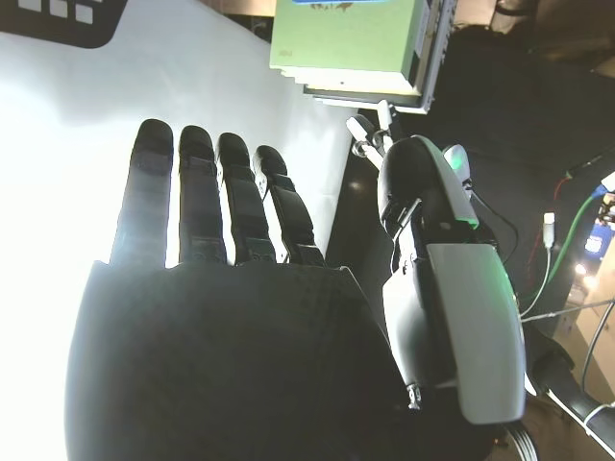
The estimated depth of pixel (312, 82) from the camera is 421 millimeters.
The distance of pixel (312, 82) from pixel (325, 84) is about 18 millimeters.
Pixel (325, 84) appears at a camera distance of 421 millimeters.
